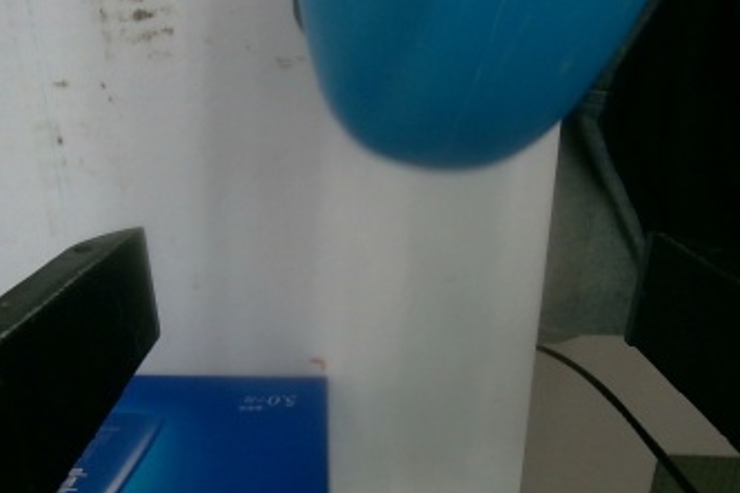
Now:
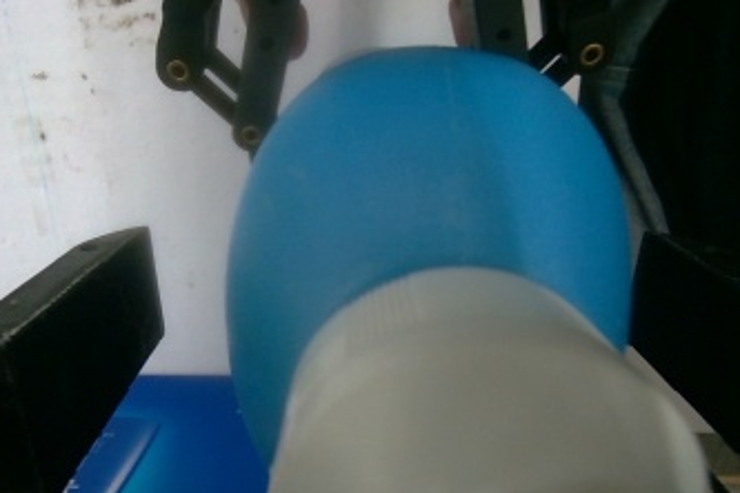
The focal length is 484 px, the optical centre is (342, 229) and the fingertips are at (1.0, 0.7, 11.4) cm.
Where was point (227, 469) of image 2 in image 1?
[231, 461]
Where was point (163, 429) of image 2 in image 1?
[166, 426]
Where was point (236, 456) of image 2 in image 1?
[239, 452]
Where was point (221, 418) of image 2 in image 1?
[224, 416]
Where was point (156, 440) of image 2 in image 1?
[160, 437]
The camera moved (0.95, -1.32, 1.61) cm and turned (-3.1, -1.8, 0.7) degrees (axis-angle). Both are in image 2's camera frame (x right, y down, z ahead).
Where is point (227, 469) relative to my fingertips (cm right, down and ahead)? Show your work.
Match in image 1: (231, 461)
Lens distortion: small
Corrected for the turn = (231, 461) rotated by (3.1, 1.8, -0.7) degrees = (252, 429)
Disparity in y = 429 - 469 = -40 px
Pixels from centre = 429 - 229 = 200 px
Depth = (focal length * move down - pixels from centre * move ahead) / disparity = (484 * (-1.32) - 200 * 1.61) / (-40) = (-638.88 - 322) / (-40) = -960.88 / (-40) = 24.0 cm
Right of the camera = (x - centre x) * depth / focal length = (227 - 342) * 24.0 / 484 = -5.7 cm
Down from the camera = (y - centre y) * depth / focal length = (469 - 229) * 24.0 / 484 = 11.9 cm
Offset = (right, down, depth) - fingertips = (-5.7, 11.9, 24.0) - (1.0, 0.7, 11.4) = (-6.7, 11.2, 12.6) cm
Is that point where the fingertips would close? no
